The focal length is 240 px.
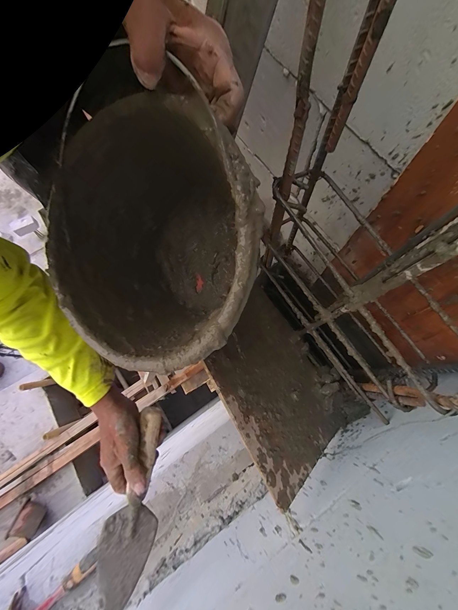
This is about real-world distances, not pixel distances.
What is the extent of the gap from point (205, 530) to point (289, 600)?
0.915ft

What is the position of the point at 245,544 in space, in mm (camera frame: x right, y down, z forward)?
(26, 375, 382)

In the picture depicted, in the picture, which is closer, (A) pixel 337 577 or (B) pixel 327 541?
(A) pixel 337 577

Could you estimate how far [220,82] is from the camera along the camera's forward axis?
0.637 feet

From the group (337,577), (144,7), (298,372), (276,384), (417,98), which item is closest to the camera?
(144,7)

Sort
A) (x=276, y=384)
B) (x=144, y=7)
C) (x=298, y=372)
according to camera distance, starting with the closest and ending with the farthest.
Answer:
(x=144, y=7) < (x=276, y=384) < (x=298, y=372)

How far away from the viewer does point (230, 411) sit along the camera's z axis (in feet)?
1.201

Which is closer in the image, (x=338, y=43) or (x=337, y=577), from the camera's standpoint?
(x=337, y=577)

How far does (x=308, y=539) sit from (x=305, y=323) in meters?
0.312

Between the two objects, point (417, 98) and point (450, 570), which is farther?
point (417, 98)

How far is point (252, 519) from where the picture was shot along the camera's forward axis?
0.433 meters

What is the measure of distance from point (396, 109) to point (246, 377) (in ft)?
1.370

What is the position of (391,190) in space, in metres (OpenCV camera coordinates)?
(0.214, -0.151, 0.321)

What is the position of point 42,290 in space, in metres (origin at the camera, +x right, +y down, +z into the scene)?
(-0.260, -0.021, 0.341)

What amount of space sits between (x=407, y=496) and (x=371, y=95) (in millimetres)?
472

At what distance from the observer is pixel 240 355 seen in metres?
0.437

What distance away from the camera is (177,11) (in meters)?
0.177

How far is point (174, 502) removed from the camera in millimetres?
510

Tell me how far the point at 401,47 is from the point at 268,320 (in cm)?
43.4

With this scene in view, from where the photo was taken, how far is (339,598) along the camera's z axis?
216mm

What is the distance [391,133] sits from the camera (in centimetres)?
31.4

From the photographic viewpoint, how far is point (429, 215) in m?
0.295

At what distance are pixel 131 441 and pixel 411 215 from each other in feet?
1.603
